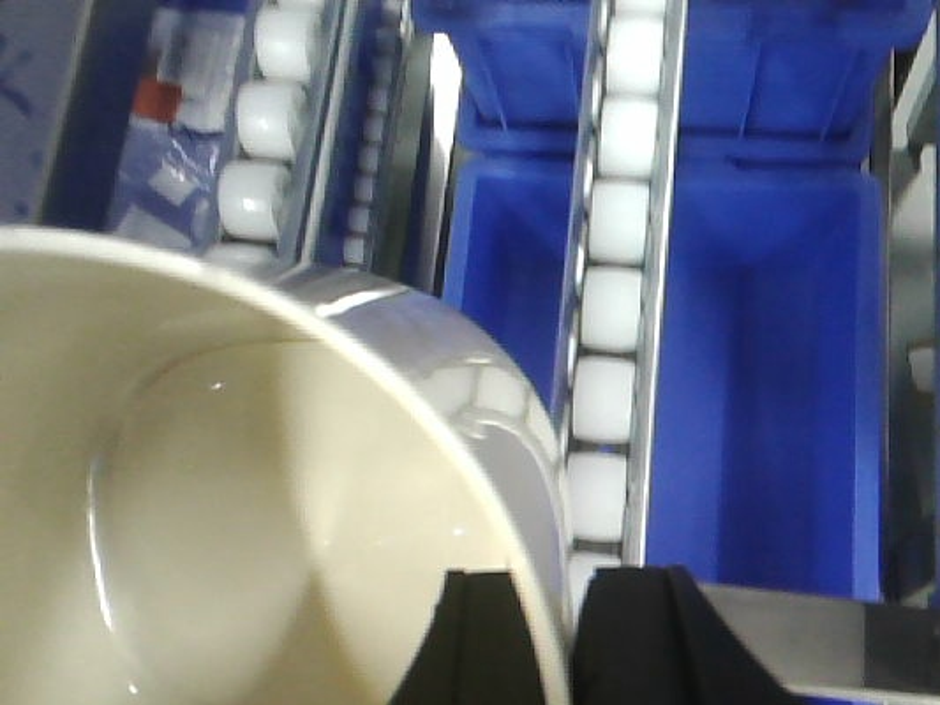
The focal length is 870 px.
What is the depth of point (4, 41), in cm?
33.9
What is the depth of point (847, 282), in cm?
71.6
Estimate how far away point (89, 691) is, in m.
0.16
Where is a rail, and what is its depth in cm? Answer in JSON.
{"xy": [829, 644], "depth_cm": 33.2}
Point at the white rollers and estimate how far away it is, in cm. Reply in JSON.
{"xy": [609, 318], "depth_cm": 33.6}
